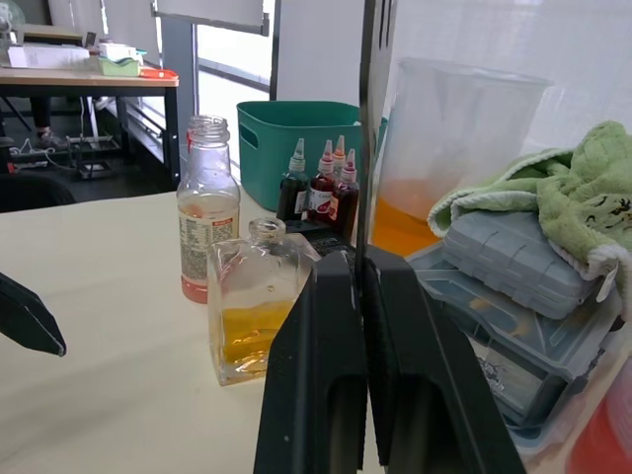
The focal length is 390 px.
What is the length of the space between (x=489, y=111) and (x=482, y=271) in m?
0.200

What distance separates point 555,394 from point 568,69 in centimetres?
56.5

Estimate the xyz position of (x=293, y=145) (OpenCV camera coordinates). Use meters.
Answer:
(-0.033, -0.132, 0.586)

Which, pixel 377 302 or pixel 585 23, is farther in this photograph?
pixel 585 23

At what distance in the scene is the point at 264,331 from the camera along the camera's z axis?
32.1cm

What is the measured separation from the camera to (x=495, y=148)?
45.9 centimetres

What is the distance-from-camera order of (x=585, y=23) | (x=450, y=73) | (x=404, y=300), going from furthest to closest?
(x=585, y=23) → (x=450, y=73) → (x=404, y=300)

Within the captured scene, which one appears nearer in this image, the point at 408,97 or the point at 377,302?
the point at 377,302

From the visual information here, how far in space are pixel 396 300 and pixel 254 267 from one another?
0.782ft

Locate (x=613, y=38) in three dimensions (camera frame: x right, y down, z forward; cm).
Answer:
(43.9, -28.7, 56.6)

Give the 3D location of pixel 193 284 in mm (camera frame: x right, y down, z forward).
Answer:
(-130, 55, 411)

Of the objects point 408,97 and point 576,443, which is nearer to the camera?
point 576,443

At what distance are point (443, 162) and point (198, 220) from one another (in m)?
0.291

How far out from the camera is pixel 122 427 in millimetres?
286

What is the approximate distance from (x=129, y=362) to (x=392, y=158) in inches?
15.10

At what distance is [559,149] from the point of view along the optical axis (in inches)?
16.25

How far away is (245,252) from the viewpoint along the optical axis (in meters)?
0.303

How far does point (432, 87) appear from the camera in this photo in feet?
1.455

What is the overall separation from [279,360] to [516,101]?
46.7 centimetres

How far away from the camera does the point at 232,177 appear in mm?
388

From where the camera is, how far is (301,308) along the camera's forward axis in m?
0.072

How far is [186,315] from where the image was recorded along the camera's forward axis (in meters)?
0.403

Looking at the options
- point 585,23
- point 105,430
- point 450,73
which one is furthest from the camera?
point 585,23
